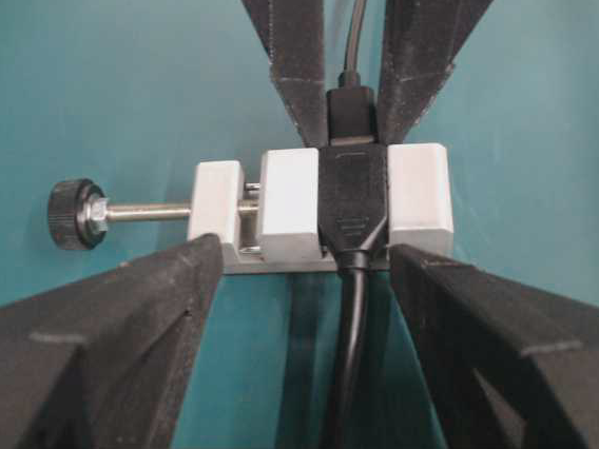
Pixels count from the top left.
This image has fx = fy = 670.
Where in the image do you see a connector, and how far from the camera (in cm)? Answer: (x=352, y=189), 16.4 cm
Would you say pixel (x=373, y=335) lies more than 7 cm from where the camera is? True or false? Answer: true
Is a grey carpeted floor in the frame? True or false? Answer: false
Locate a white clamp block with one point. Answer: (x=419, y=195)
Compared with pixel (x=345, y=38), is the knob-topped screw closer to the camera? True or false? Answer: true
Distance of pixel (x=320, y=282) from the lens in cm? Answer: 17.8
